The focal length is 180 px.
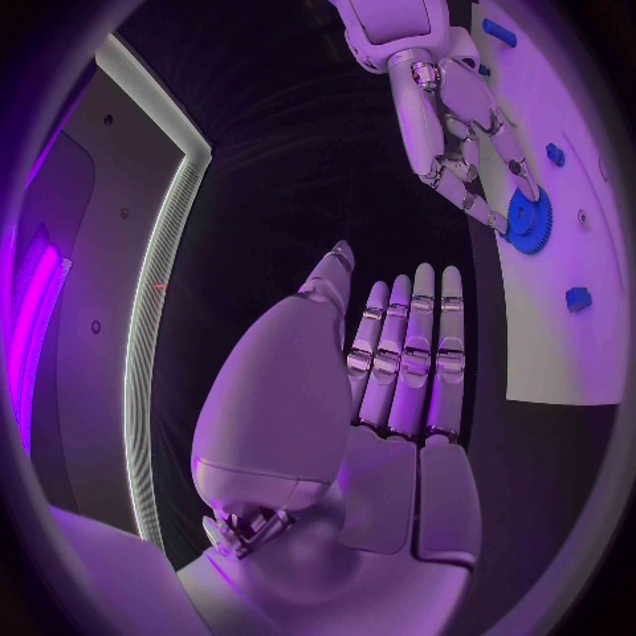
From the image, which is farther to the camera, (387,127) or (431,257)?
(387,127)

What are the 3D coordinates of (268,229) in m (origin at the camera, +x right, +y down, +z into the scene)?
(-0.238, -0.322, 0.770)

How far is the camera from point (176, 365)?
85.6cm

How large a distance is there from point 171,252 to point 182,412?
84.7 centimetres

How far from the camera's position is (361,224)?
647mm

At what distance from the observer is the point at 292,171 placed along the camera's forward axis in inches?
30.88

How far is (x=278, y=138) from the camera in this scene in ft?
2.809

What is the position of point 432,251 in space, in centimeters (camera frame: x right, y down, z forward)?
(39.5, -19.1, 55.5)

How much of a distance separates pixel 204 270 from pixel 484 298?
1.139m

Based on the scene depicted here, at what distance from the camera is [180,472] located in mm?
767

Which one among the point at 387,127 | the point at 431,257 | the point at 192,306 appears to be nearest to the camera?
the point at 431,257

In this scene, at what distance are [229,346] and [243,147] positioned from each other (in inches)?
41.35

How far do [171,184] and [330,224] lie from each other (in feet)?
3.974

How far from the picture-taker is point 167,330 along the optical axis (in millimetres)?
923

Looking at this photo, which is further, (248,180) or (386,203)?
(248,180)

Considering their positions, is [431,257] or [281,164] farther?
[281,164]

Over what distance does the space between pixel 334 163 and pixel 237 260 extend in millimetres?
582

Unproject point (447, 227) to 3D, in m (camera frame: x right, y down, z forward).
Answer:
(0.467, -0.271, 0.545)

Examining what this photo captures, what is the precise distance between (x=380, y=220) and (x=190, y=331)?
103.5cm

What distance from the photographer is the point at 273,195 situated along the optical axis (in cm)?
79.5

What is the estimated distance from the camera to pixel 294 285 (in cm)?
69.0

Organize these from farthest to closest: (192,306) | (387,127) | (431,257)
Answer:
(192,306), (387,127), (431,257)

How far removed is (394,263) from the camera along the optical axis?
59.3cm
